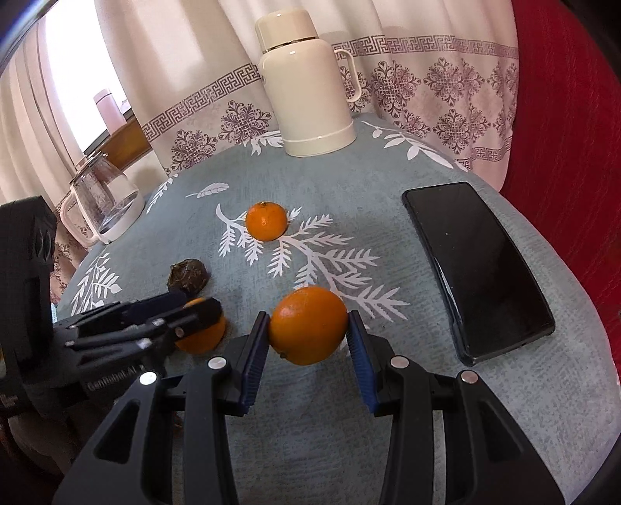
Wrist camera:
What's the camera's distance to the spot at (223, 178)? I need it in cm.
38.0 centimetres
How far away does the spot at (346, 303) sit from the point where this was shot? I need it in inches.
6.2 inches
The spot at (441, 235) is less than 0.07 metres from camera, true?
No
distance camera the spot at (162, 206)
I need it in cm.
40.3 centimetres
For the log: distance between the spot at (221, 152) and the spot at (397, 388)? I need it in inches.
22.5 inches
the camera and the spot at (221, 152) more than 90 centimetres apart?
No
